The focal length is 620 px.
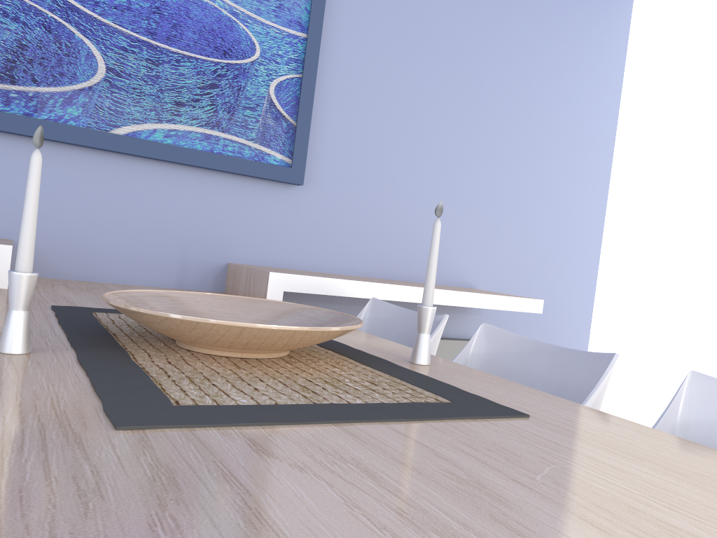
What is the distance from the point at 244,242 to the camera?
253 cm

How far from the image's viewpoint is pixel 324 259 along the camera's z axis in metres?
2.71

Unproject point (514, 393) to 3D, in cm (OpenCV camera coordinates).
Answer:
(28, 22, 112)

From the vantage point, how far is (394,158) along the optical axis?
2.85 meters

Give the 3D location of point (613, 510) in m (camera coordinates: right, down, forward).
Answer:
(0.24, 0.23, 0.59)

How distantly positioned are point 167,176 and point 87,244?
385 millimetres

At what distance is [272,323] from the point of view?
4.46 ft

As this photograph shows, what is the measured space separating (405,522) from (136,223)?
2051mm

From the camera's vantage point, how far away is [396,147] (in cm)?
285

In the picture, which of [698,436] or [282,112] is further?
[282,112]

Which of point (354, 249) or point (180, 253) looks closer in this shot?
point (180, 253)

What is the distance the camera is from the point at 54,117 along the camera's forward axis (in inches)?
82.7

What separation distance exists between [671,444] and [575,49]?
2951mm

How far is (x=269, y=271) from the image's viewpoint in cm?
215

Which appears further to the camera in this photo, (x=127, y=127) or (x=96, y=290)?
(x=127, y=127)

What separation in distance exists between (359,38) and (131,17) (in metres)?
0.97

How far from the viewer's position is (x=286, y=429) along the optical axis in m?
0.72

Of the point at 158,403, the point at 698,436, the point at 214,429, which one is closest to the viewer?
the point at 214,429

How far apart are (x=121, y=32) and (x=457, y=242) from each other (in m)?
1.74

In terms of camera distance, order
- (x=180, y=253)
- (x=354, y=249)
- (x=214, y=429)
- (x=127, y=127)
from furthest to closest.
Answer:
(x=354, y=249)
(x=180, y=253)
(x=127, y=127)
(x=214, y=429)

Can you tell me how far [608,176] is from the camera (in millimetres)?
3558

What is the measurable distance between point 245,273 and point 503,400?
145 centimetres

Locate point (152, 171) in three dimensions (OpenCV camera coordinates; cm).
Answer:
(-77, -36, 234)
